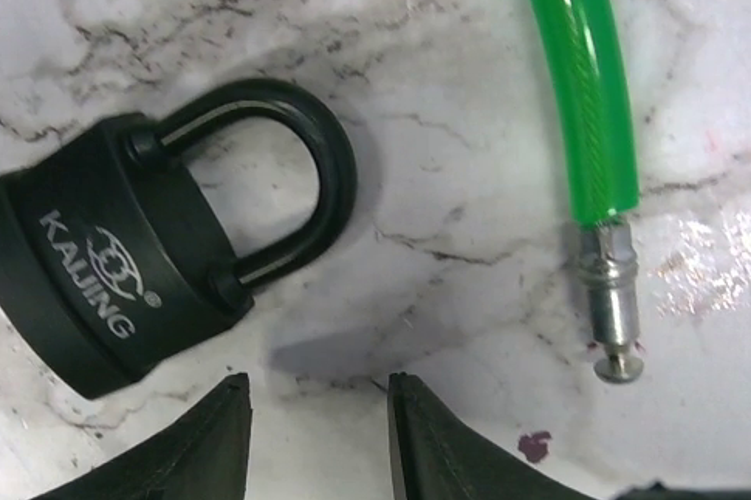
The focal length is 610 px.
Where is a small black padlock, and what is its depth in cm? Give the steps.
Location: (112, 293)
Endpoints: (114, 116), (232, 326)
Apparent span = √((232 − 114)² + (326 − 116)²) = 241 px
Real span ≈ 5.1 cm
Distance from the camera = focal length × real span / apparent span = 610 × 5.1 / 241 = 12.9 cm
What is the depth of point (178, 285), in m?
0.128
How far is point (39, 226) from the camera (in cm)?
13.3
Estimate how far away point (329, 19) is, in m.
0.123
